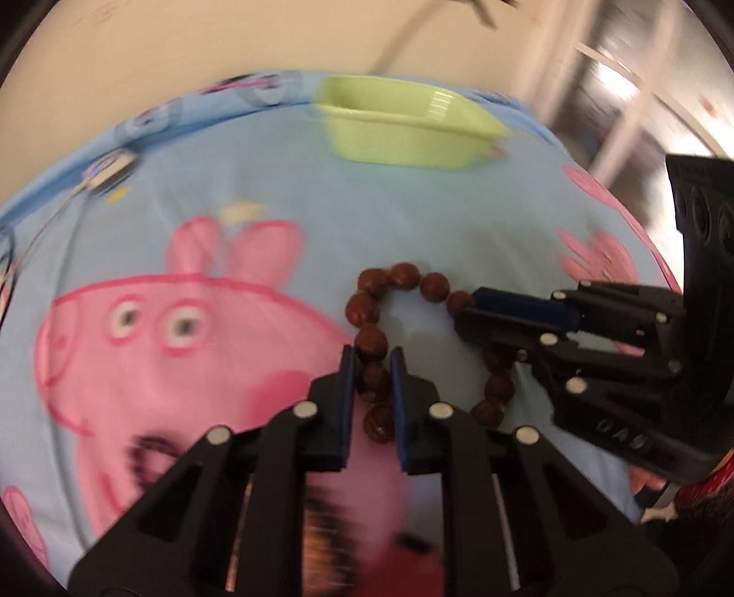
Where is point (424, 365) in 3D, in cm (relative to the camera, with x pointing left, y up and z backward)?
(-2.6, -3.6, -13.3)

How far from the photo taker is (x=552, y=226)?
0.23 metres

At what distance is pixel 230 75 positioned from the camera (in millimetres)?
246

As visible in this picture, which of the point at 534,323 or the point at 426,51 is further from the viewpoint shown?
the point at 426,51

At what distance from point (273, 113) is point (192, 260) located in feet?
0.77

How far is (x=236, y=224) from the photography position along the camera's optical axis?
0.17 meters

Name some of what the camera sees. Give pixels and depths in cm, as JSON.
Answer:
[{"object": "blue cartoon bedsheet", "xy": [285, 193], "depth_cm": 19.2}, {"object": "light green plastic basin", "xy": [404, 133], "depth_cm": 20.2}]

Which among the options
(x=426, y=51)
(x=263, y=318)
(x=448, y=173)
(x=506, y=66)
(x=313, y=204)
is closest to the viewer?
(x=263, y=318)

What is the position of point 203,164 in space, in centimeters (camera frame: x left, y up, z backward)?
(15.1, 11.6, -20.6)

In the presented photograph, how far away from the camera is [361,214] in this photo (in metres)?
0.19

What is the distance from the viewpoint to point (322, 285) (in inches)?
5.96

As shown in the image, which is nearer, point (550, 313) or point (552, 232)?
point (550, 313)

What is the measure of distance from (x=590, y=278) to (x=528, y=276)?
0.08m

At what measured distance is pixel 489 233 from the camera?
0.20 m

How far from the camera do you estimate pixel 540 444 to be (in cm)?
5.8

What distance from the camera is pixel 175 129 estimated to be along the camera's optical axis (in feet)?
0.76

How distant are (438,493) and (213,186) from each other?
24.9 cm

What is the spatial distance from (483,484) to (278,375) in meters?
0.10
